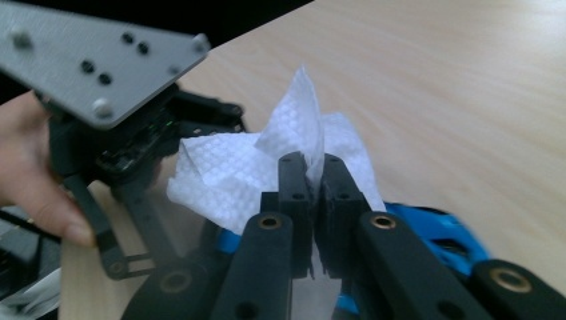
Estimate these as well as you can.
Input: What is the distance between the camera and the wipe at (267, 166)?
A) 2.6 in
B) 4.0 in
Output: B
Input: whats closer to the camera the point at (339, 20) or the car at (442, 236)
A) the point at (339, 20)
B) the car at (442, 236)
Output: B
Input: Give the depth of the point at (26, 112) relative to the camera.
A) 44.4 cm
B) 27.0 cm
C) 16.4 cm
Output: C
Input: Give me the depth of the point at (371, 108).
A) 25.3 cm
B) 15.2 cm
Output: A
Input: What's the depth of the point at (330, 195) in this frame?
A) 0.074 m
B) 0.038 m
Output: A
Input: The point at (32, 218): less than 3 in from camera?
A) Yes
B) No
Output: B
